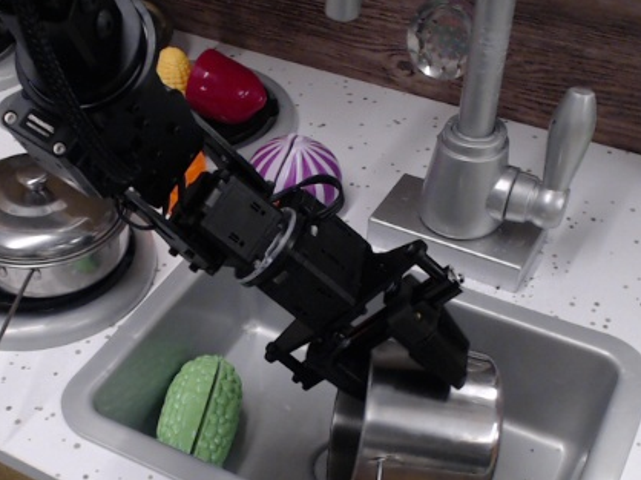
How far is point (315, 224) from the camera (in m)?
0.42
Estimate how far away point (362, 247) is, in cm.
43.6
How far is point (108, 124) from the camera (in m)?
0.31
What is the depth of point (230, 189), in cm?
38.8
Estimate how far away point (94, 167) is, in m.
0.32
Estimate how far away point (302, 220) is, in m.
0.40
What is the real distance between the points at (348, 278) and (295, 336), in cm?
4.2
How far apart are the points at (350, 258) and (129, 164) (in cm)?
12.4
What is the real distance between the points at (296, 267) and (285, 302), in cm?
2.2
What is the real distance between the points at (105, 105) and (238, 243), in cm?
10.4
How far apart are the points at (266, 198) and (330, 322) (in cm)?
6.4
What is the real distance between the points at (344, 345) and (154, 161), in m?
0.14
